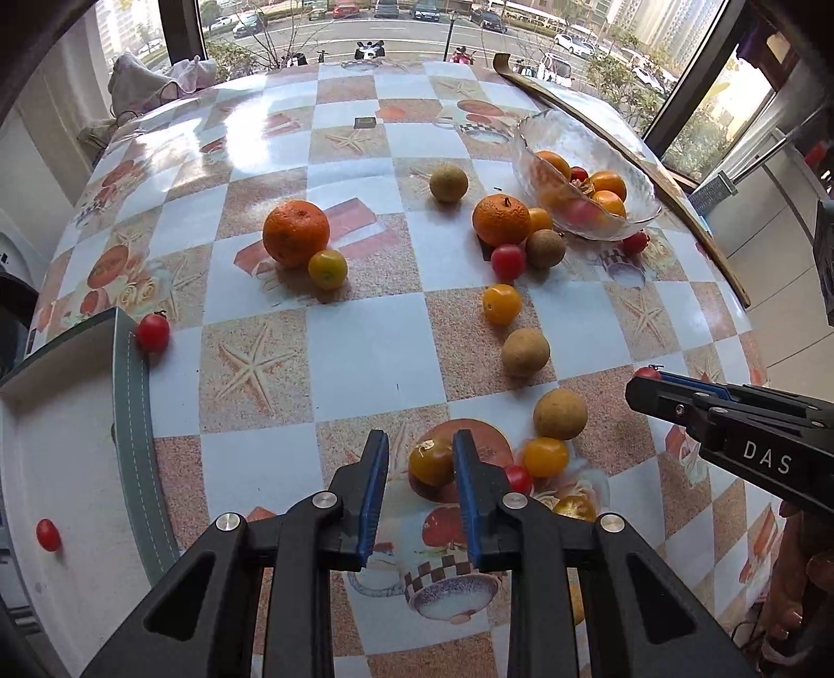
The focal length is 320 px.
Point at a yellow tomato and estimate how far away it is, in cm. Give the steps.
Location: (502, 300)
Edges: (502, 283), (502, 325)
Size in the image = 325 - 283 = 42 px
Real size ≈ 2.2 cm
Depth = focal length × real size / size in the image = 320 × 2.2 / 42 = 16.8 cm
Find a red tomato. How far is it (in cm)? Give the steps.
Location: (508, 257)
Edges: (500, 245), (517, 277)
Size in the image = √((517 - 500)² + (277 - 245)²) = 36 px
Real size ≈ 2.1 cm
Depth = focal length × real size / size in the image = 320 × 2.1 / 36 = 18.7 cm
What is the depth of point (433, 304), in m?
0.177
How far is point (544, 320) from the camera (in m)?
0.183
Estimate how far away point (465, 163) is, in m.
0.226
